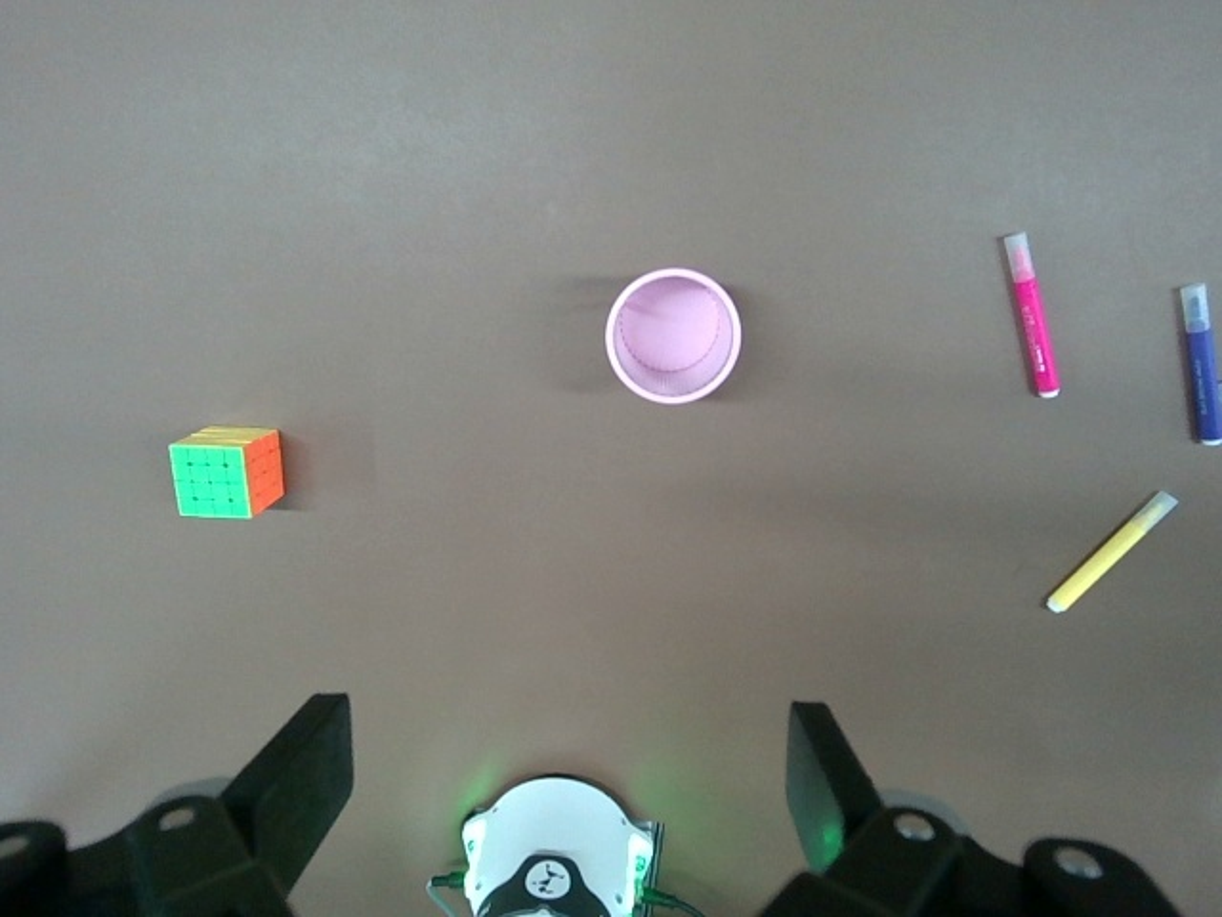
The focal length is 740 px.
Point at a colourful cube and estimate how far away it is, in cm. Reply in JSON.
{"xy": [226, 469], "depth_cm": 57.4}
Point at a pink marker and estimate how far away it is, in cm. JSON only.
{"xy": [1045, 377], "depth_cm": 57.9}
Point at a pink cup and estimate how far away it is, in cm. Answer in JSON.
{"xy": [673, 325], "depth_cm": 57.7}
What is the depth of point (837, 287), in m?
0.573
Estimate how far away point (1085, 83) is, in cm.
52.5
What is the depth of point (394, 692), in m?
0.693
